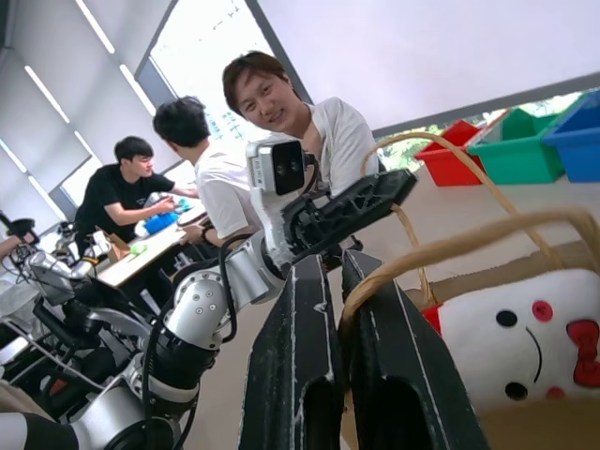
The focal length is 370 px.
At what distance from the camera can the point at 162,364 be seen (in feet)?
1.020

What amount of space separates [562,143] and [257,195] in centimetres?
46.5

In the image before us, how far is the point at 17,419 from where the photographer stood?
31.6cm

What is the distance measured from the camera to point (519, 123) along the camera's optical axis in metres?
0.661

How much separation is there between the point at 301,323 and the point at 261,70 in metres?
0.951

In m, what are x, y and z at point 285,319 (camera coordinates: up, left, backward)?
(-0.017, 0.002, -0.068)

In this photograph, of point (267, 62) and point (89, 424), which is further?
point (267, 62)

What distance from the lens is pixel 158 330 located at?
31.9 centimetres

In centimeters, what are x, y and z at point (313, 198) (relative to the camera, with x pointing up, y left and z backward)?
(2.1, -1.5, -29.1)

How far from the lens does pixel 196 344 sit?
0.314m

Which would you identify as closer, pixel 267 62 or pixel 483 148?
pixel 483 148

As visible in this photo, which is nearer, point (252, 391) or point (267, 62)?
point (252, 391)

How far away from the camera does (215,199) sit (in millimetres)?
1082

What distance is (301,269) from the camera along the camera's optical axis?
8.0 cm

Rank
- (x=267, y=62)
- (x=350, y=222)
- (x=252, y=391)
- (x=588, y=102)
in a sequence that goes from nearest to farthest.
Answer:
(x=252, y=391)
(x=350, y=222)
(x=588, y=102)
(x=267, y=62)

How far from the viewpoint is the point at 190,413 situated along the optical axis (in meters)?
0.357

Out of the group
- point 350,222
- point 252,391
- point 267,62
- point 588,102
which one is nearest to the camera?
point 252,391

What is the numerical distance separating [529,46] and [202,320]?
2.645 feet

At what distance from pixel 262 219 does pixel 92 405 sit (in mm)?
224

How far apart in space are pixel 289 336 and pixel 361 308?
16 mm

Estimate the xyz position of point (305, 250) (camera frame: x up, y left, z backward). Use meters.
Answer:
(-0.020, -0.008, -0.282)

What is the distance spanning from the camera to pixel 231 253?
34.4 centimetres

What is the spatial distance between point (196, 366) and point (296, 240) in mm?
145
